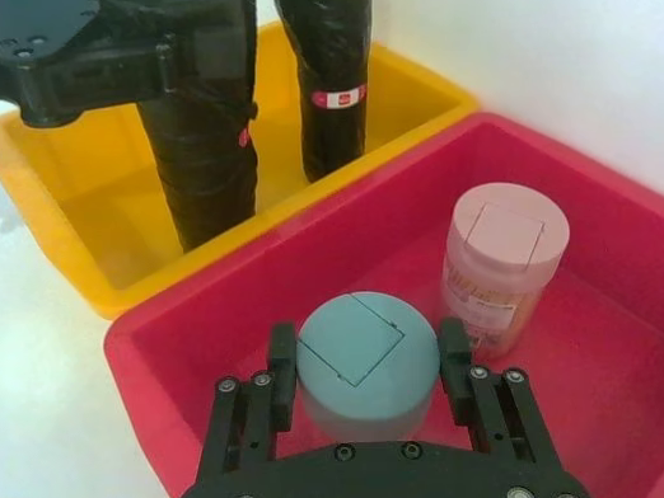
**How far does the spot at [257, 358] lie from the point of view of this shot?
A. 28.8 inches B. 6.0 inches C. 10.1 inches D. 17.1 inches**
C

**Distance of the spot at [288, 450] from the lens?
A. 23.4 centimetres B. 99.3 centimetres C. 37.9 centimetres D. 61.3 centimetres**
A

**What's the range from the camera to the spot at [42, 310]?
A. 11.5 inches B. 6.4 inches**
A

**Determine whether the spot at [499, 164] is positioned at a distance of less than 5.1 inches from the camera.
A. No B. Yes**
A

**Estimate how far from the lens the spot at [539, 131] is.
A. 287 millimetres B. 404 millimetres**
A

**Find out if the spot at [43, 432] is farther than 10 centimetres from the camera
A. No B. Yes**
B

